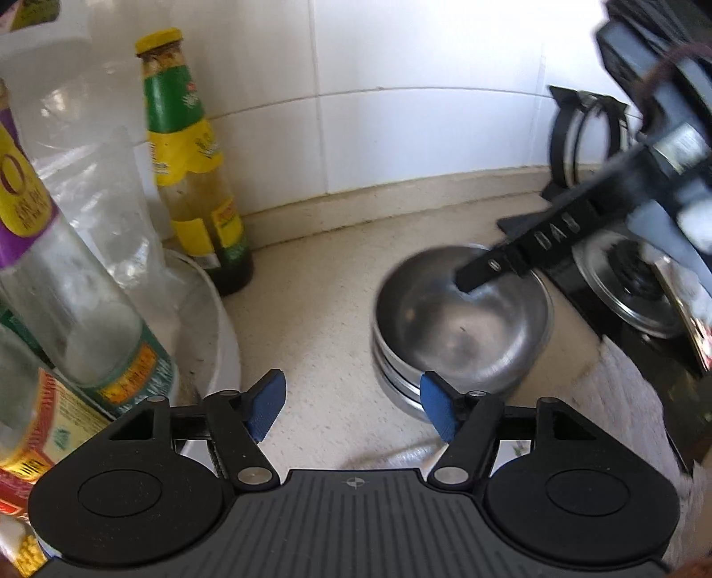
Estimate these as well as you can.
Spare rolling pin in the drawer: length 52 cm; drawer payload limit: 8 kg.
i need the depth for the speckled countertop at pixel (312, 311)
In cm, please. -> roughly 32.2 cm
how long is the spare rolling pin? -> 52 cm
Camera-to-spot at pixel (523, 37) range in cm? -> roughly 29.9 cm
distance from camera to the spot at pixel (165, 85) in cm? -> roughly 18.9 cm
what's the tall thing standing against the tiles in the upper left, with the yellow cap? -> a glass bottle with green and yellow labels
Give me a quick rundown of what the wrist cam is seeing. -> A speckled beige kitchen counter against a white tiled wall, with metal bowls stacked near the middle and bottles and jars on the left. A gas stove with a lidded pot or pan is at the right edge. A black gripper with blue-tipped fingers fills the bottom, and another black robot arm reaches in from the upper right.
